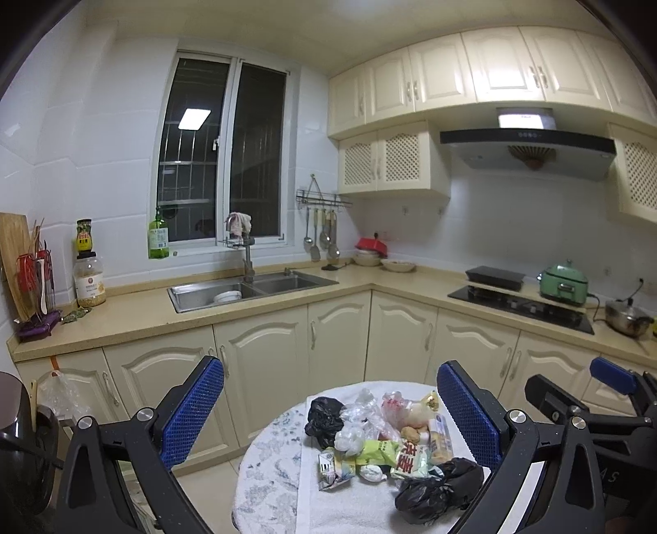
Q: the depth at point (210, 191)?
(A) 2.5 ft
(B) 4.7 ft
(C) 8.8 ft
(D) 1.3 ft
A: B
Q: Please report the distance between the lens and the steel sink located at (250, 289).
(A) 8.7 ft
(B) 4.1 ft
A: B
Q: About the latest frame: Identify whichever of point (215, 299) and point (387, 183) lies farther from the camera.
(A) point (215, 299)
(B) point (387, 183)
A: B
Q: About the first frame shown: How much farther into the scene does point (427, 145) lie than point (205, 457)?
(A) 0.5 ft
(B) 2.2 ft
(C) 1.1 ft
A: C
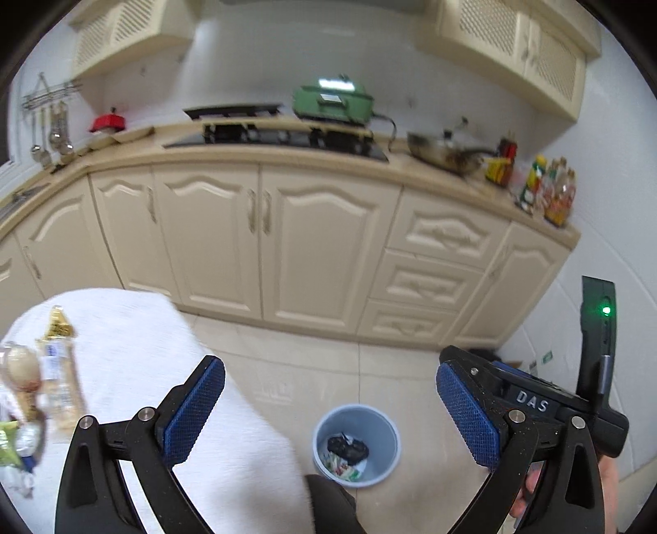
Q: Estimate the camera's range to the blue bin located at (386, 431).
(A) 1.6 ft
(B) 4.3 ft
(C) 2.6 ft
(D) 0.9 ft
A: C
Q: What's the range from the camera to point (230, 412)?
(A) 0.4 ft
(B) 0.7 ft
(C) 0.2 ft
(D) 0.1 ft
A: B
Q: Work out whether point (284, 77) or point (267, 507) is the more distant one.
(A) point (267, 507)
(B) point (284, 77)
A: B
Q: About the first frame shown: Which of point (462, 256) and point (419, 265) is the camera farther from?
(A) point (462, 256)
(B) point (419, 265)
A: B
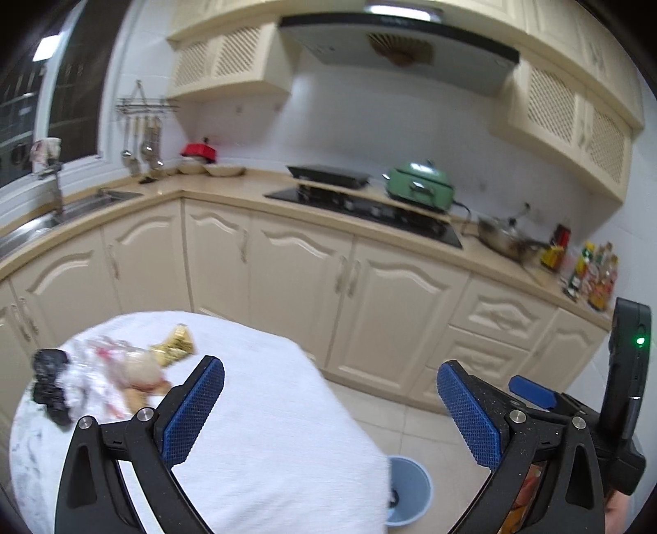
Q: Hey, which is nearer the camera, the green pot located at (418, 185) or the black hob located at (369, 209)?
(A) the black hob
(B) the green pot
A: B
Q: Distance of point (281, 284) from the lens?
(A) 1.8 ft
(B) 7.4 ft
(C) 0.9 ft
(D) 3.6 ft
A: D
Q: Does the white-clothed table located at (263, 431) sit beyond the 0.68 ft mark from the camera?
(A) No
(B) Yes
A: B
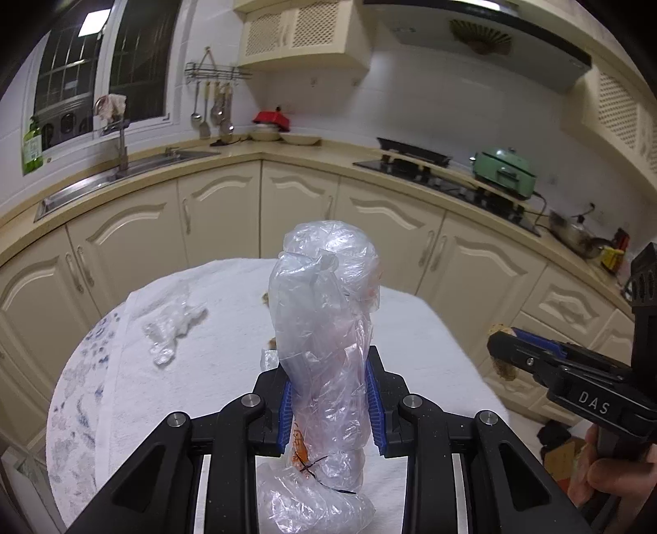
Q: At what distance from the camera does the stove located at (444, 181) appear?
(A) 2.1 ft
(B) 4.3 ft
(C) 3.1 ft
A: C
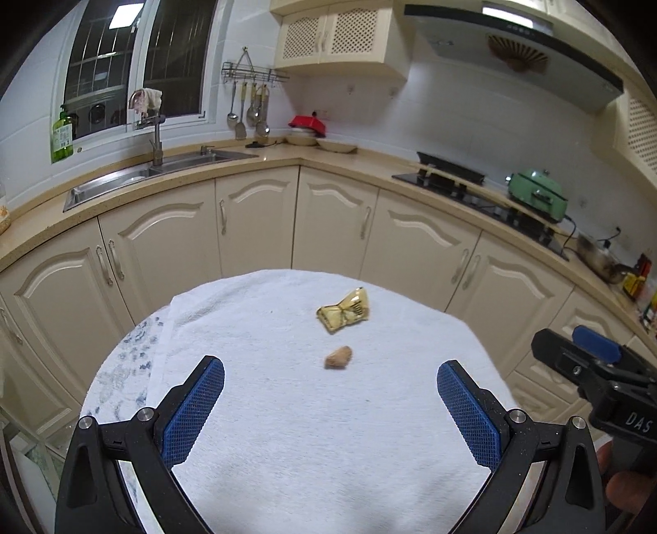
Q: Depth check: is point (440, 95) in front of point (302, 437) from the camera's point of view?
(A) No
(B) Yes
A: A
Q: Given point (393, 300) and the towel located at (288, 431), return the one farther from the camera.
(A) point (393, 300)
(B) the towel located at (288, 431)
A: A
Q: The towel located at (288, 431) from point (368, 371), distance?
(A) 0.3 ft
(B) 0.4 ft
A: B
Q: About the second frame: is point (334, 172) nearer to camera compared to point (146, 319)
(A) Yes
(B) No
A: B
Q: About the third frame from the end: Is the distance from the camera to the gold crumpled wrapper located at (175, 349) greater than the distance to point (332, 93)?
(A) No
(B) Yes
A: A
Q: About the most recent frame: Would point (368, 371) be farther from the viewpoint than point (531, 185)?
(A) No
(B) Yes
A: A
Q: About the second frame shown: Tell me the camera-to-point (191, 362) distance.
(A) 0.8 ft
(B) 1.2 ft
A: A
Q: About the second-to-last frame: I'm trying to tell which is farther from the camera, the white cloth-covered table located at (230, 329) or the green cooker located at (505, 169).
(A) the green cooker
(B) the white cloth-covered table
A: A
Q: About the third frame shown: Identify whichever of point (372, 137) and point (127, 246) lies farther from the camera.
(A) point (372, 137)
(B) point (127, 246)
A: A
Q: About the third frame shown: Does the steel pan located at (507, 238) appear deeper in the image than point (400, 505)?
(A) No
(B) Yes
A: B
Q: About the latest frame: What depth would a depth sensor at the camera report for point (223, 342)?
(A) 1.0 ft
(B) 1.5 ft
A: A
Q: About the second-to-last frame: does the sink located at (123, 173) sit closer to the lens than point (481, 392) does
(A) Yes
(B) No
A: B
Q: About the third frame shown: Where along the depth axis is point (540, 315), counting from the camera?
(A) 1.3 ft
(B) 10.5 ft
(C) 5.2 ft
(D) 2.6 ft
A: D
